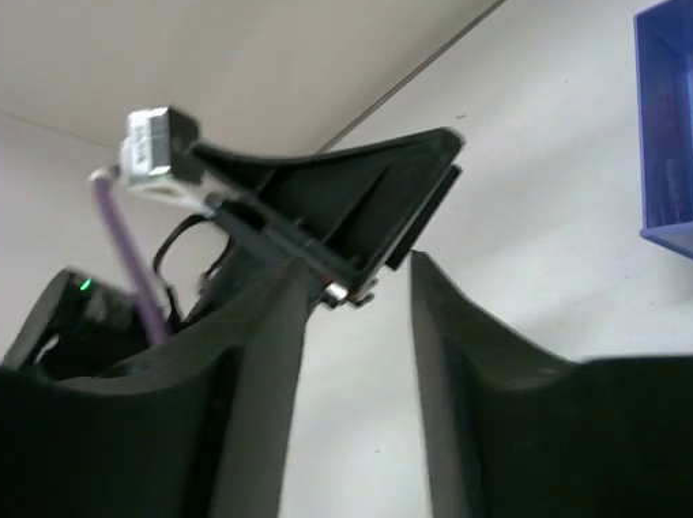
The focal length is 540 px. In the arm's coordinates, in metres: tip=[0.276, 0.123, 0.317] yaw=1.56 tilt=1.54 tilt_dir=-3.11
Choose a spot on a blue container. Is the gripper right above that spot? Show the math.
Blue container: at (690, 22)
Spot straight below the gripper: right of the image
Gap right in the image ~ 0.055 m (as if seen from straight overhead; perspective puts the point's pixel left of the landing spot)
Gap up in the image ~ 0.245 m
Image right, in the arm's axes = (cos(yaw), sin(yaw)) = (cos(1.56), sin(1.56)) = (0.011, 1.000)
Image up, in the arm's axes = (-sin(yaw), cos(yaw)) = (-1.000, 0.011)
Move = gap right * image right + gap up * image up = 0.055 * (0.011, 1.000) + 0.245 * (-1.000, 0.011) = (-0.244, 0.058) m
Goal = tip + move = (0.276, 0.123) + (-0.244, 0.058) = (0.032, 0.181) m
Length of the move = sqrt((-0.244)**2 + 0.058**2) = 0.251 m
Lined up (within 0.02 m)? 0.251 >= 0.02, so no
